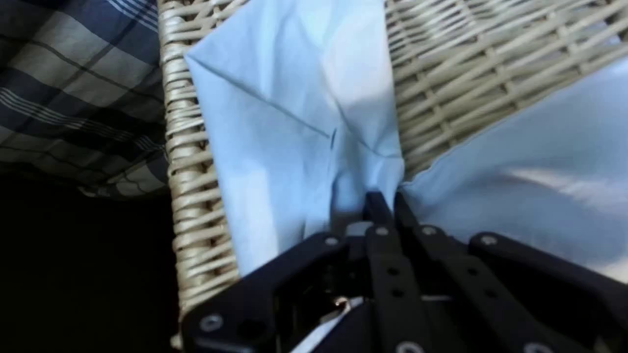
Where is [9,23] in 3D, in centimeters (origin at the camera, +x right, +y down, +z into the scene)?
(-41.7, -21.0, 48.9)

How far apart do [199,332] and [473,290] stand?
0.218 feet

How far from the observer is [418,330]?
0.074 m

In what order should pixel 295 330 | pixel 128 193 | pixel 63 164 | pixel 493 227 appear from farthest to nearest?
pixel 128 193 > pixel 63 164 > pixel 493 227 > pixel 295 330

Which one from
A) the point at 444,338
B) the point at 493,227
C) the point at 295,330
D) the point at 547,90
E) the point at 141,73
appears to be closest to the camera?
the point at 444,338

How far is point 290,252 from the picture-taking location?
11.4cm

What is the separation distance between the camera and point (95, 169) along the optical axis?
36.39 inches

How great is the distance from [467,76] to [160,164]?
864 mm

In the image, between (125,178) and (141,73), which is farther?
(125,178)

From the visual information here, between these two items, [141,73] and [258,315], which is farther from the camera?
[141,73]

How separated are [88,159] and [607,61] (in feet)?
3.203

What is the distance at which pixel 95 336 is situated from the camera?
0.891m

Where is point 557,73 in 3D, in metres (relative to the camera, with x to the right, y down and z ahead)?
(0.150, -0.065, 0.224)

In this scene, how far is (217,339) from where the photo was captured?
0.081 metres

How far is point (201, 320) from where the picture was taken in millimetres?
86

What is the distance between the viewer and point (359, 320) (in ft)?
0.290

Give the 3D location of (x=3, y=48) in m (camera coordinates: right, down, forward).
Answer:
(-0.458, -0.190, 0.529)

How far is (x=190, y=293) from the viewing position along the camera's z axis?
21.8 cm

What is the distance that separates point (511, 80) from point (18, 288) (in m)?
1.024

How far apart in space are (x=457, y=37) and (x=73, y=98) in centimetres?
68.5

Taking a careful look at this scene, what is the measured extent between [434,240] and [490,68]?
16.2 centimetres

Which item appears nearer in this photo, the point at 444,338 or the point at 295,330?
the point at 444,338

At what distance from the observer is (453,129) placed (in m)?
0.225
